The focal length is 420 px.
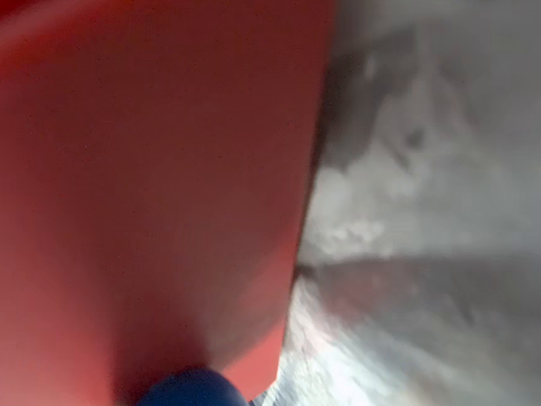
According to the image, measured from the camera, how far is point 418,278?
6.7 centimetres

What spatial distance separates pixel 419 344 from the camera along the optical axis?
7.7 centimetres

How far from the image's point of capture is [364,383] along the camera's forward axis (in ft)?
0.361

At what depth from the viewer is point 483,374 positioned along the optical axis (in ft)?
0.214

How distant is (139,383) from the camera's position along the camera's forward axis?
0.292 feet
